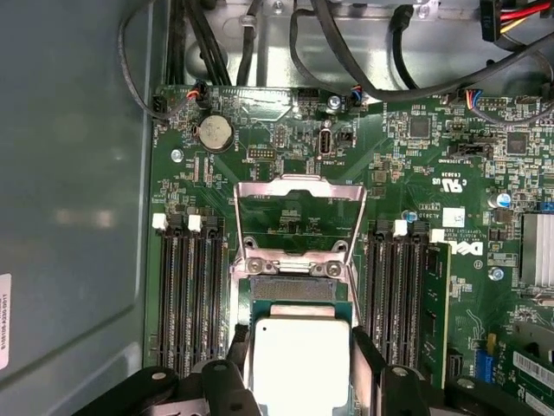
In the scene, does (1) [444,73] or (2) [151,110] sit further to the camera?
(1) [444,73]

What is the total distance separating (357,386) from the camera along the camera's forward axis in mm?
136

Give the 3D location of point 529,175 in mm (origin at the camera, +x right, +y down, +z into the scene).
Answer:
(153, -24, 204)

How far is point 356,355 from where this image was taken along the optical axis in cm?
14.2

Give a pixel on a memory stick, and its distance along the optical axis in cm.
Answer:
(433, 313), 18.7 cm

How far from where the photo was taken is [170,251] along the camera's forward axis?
206 mm

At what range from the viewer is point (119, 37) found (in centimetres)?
16.9

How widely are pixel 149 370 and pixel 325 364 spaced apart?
73mm

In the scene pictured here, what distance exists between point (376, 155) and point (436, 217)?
52 millimetres

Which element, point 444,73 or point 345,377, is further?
point 444,73

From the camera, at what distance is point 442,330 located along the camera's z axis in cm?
17.6

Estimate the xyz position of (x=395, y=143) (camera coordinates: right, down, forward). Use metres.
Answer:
(0.073, -0.043, 0.207)

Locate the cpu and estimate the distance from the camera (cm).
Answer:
(299,359), 14.6 cm

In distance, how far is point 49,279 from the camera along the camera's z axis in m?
0.13

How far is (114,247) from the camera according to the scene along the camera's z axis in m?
0.18

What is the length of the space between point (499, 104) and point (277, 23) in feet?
0.48

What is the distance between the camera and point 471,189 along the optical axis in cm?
20.6

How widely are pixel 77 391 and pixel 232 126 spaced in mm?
155

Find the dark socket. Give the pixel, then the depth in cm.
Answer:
(294,290), 16.0 cm

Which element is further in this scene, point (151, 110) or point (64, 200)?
point (151, 110)
